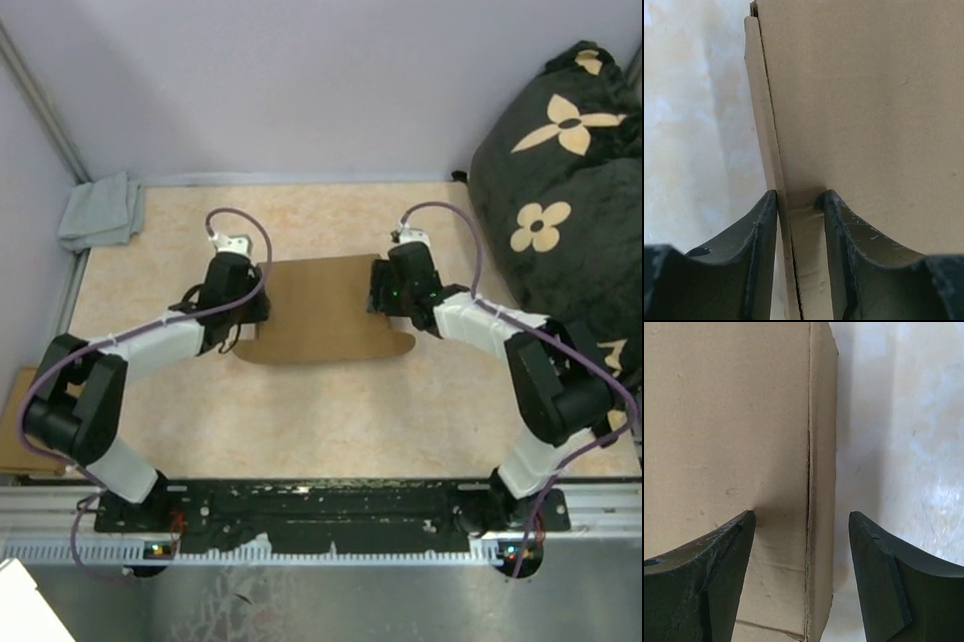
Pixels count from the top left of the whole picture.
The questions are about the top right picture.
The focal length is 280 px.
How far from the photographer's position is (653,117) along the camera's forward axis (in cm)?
18.2

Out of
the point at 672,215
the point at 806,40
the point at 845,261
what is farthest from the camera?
the point at 672,215

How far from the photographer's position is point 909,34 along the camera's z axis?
0.159 metres

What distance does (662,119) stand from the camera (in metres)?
0.183

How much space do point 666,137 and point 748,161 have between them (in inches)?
2.17

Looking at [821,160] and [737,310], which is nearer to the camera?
[737,310]

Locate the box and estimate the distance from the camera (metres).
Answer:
[892,118], 0.158 metres

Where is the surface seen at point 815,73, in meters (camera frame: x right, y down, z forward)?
(0.006, -0.046, 0.149)

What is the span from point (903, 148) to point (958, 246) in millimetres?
71

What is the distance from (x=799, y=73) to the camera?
147mm

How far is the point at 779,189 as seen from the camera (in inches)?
5.70

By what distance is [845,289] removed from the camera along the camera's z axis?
7.1 cm

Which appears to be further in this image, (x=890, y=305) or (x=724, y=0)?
(x=724, y=0)

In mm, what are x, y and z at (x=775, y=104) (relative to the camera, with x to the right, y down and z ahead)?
(-14, -28, 144)

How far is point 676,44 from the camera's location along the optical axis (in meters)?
0.184

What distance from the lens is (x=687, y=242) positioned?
0.187 meters

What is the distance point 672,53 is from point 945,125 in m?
0.179

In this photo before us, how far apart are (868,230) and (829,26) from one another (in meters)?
0.111
